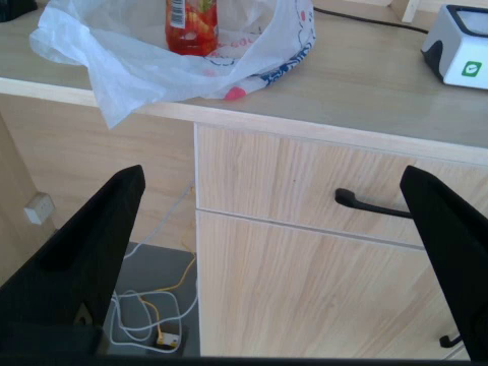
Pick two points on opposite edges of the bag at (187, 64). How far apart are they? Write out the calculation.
Physical size ≈ 22.8 cm
Opposite edges: (66, 64), (298, 64)
Size in the image = 298 − 66 = 232 px
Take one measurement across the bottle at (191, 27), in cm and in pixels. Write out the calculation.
Physical size ≈ 5.8 cm
Opposite edges: (166, 27), (217, 27)
Size in the image = 217 − 166 = 51 px
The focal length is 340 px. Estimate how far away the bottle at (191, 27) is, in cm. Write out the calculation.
Depth = focal length × physical size / size in the image = 340 × 5.8 / 51 = 38.7 cm
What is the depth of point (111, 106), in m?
0.273
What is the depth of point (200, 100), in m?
0.316
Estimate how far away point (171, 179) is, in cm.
102.5
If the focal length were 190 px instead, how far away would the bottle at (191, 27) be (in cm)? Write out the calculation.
Depth = focal length × physical size / size in the image = 190 × 5.8 / 51 = 21.6 cm
